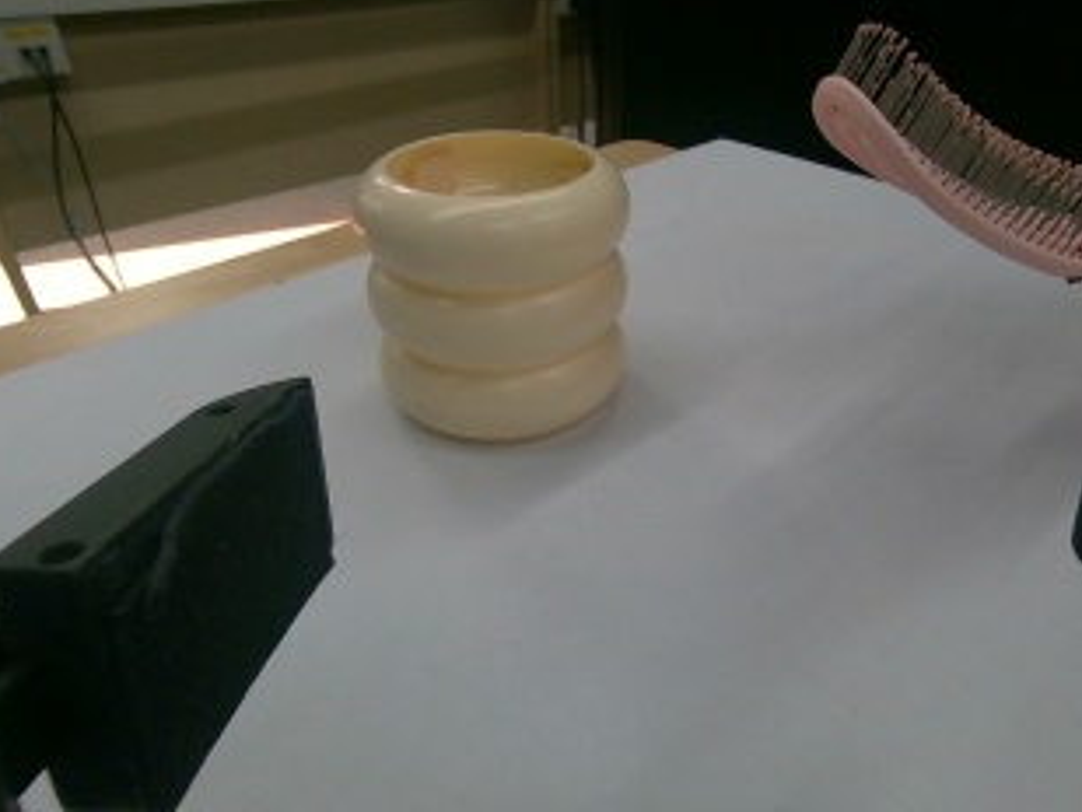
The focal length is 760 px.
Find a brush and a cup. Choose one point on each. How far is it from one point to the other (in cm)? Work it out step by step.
Brush: pixel (971, 166), depth: about 25.1 cm
Cup: pixel (491, 281), depth: about 26.0 cm
Gap across the image: about 16.5 cm
Depth gap = 26.0 - 25.1 = 0.9 cm
Distance = sqrt(gap across the image^2 + depth gap^2) = sqrt(16.5^2 + 0.9^2) = 16.5 cm
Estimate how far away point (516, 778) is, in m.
0.194
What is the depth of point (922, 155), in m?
0.245
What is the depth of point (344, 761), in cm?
19.7
